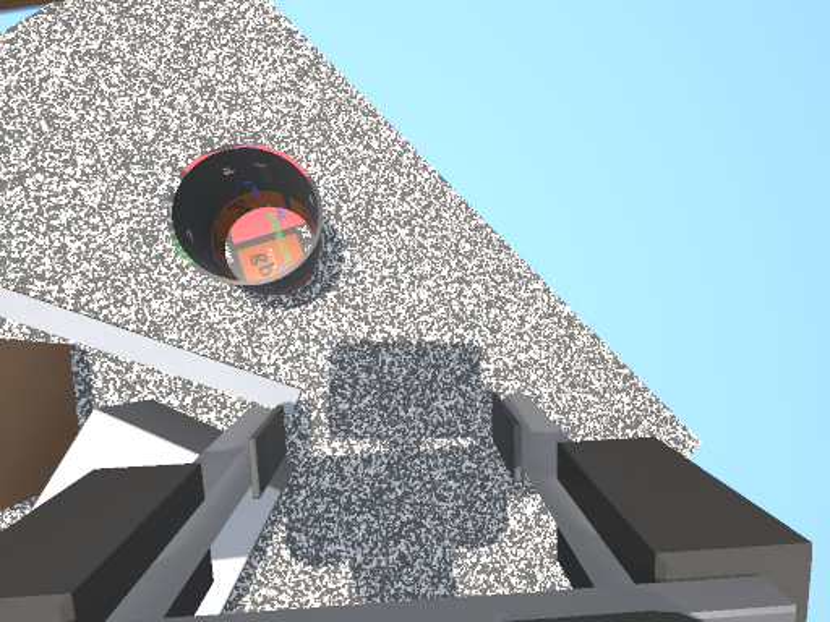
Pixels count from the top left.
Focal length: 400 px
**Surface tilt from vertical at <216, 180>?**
6 degrees

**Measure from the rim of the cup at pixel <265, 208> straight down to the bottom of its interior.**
0.045m

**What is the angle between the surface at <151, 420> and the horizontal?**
90 degrees

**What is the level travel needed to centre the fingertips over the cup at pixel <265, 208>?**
0.093m

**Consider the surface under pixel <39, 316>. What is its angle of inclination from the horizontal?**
0 degrees

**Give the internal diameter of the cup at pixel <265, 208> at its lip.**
0.051m

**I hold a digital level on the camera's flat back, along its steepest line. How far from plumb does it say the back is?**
78 degrees

